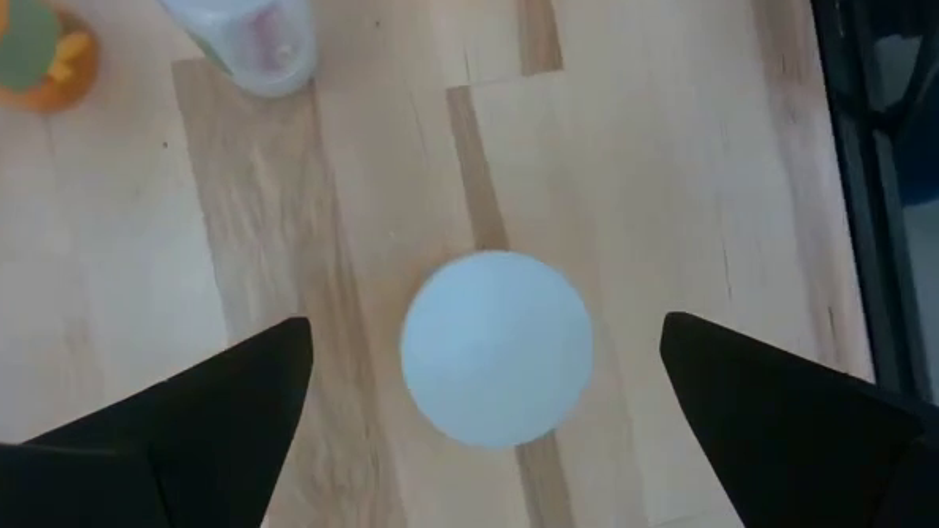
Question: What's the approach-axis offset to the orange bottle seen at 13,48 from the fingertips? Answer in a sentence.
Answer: Depth-wise, along the approach, the orange bottle seen at 13,48 lies in front of the fingers by 49 mm.

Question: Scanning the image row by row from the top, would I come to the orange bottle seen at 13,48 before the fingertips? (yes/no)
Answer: Yes.

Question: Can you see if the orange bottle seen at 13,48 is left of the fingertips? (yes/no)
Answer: Yes.

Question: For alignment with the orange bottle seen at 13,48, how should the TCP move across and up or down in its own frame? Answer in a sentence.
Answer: Aligning the claw with the orange bottle seen at 13,48 in the gripper's own frame takes 124 mm to the left and 59 mm up.

